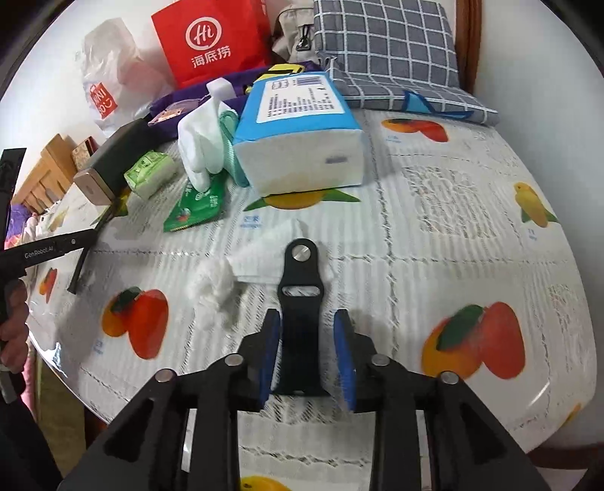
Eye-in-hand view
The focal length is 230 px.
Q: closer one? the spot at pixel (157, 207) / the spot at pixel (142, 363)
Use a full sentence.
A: In the comparison between the spot at pixel (157, 207) and the spot at pixel (142, 363), the closer to the camera is the spot at pixel (142, 363).
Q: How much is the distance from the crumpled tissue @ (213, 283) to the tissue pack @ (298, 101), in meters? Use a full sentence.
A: The vector from the crumpled tissue @ (213, 283) to the tissue pack @ (298, 101) has a length of 0.154 meters.
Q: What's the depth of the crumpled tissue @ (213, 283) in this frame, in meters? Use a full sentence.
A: The crumpled tissue @ (213, 283) has a depth from the camera of 0.147 meters.
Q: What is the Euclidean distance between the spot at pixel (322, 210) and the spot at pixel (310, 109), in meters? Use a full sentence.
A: The distance separating the spot at pixel (322, 210) and the spot at pixel (310, 109) is roughly 0.078 meters.
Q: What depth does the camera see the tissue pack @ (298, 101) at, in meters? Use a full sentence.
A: The tissue pack @ (298, 101) lies at roughly 0.158 meters from the camera.
